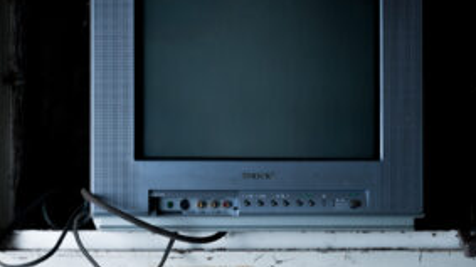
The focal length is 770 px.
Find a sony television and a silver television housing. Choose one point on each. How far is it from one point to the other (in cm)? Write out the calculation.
Sony television: at (256, 84), depth ≈ 83.6 cm
Silver television housing: at (256, 178), depth ≈ 83.1 cm
Gap across the image ≈ 10.2 cm
Depth gap = 83.6 − 83.1 = 0.5 cm
Distance = √(gap across the image² + depth gap²) = √(10.2² + 0.5²) = 10.2 cm
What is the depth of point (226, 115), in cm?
83.9
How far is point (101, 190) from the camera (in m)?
0.83
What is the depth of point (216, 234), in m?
0.87
